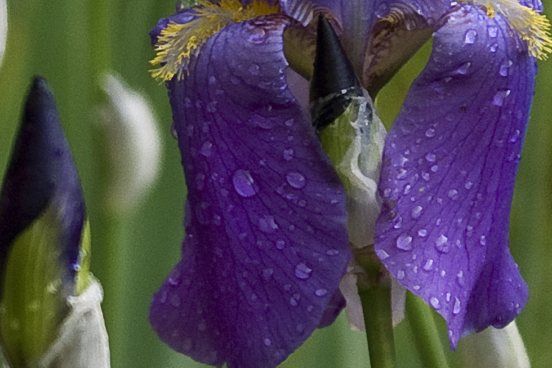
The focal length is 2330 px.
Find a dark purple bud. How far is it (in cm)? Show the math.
Pixel: (39, 199)
Edges: (0, 335), (39, 76)
Apparent size = √((39 − 0)² + (335 − 76)²) = 262 px
Physical size ≈ 4.5 cm
Distance from the camera = focal length × physical size / apparent size = 2330 × 4.5 / 262 = 40.0 cm
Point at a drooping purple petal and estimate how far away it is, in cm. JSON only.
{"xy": [462, 164], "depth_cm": 38.9}
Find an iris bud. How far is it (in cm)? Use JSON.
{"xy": [48, 301], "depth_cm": 40.2}
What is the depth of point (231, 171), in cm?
39.2
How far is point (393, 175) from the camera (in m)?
0.39
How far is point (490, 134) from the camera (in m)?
0.39
